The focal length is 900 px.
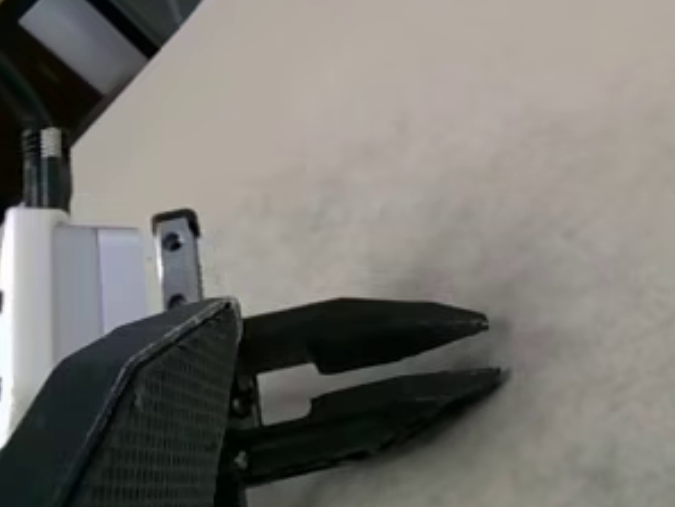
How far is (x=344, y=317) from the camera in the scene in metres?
0.244

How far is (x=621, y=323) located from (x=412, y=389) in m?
0.057

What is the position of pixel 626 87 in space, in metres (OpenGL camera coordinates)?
(0.094, 0.054, -0.281)

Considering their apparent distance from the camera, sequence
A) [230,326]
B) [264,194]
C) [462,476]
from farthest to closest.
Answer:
[264,194] > [462,476] > [230,326]

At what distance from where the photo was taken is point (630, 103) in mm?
274

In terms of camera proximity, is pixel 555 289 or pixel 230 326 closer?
pixel 230 326

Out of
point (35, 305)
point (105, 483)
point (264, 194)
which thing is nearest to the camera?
point (105, 483)

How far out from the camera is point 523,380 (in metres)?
0.234

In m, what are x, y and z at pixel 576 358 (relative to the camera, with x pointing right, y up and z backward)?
(0.062, -0.027, -0.227)

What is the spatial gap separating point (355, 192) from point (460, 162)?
0.053 meters

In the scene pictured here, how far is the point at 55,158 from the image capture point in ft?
0.691

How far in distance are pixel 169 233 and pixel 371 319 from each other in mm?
57

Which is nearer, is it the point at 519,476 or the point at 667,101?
the point at 519,476

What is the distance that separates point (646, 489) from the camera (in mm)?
191

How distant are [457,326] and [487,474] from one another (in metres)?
0.041

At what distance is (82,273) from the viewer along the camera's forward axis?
20.0cm

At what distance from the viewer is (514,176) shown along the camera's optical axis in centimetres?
29.2

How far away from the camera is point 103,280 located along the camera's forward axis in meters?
0.203

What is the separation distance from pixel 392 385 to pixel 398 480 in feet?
0.089

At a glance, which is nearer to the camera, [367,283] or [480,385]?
[480,385]

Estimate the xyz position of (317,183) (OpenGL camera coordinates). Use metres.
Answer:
(-0.008, 0.030, -0.385)

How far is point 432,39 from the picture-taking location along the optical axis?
39.9 cm

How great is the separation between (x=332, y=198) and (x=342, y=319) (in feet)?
0.421
